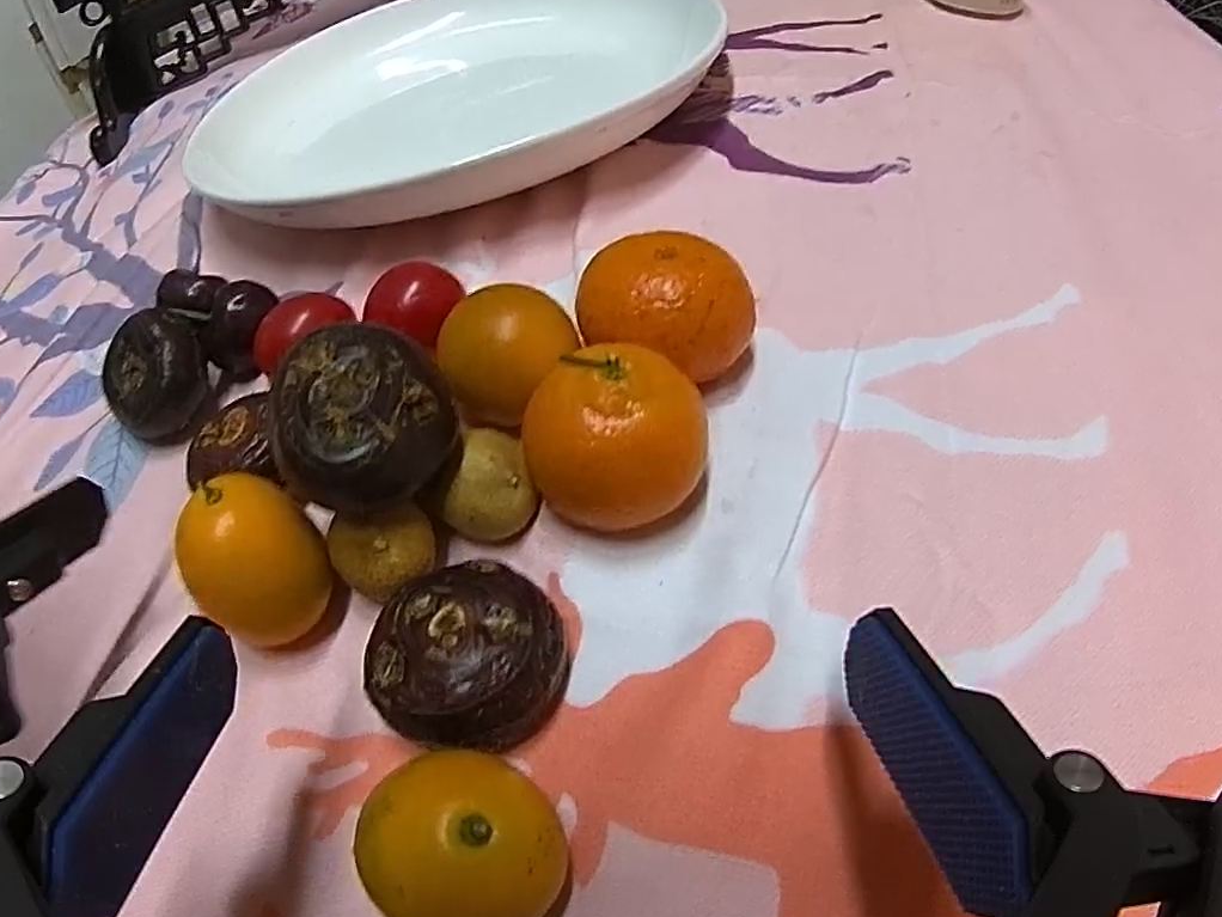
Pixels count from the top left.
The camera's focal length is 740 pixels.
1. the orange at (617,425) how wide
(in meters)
0.039 meters
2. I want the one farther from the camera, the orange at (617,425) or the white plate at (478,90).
The white plate
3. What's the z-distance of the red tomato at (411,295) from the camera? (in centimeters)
20.1 centimeters
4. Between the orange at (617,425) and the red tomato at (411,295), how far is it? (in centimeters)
8.2 centimeters
